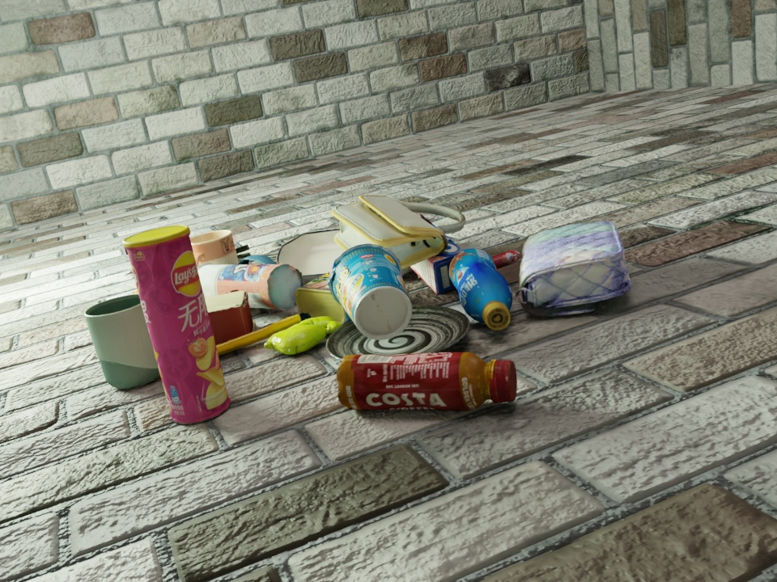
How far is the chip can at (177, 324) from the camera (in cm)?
81.7
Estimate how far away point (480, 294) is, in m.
0.926
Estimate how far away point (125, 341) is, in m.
0.934
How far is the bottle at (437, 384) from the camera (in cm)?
73.9
